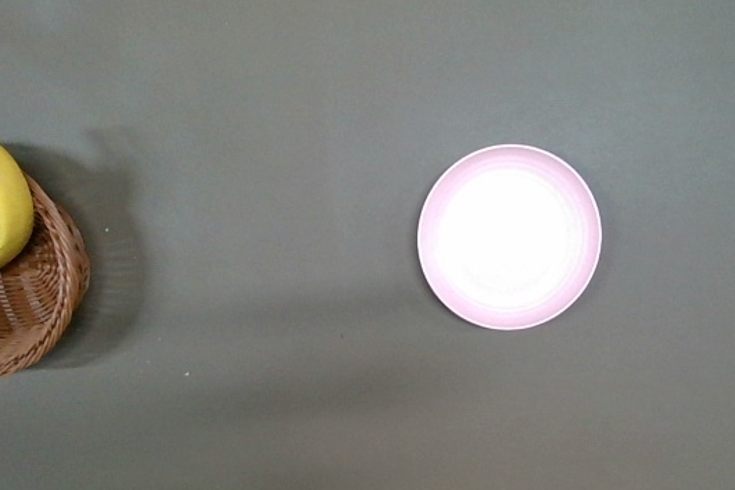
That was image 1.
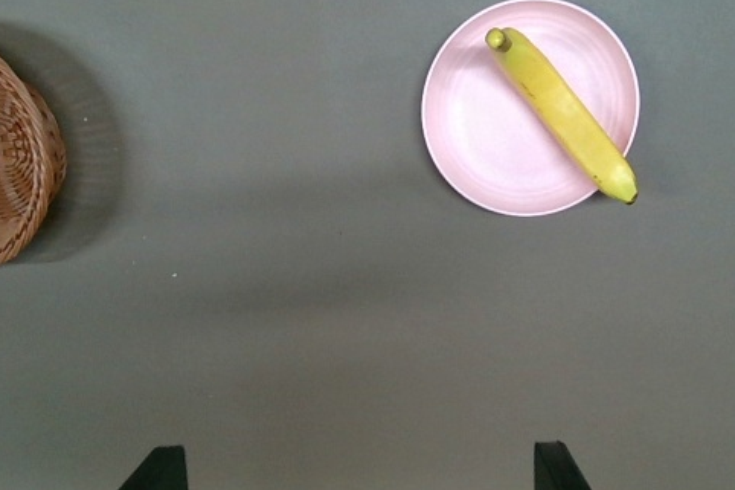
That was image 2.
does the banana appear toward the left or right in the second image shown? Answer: right
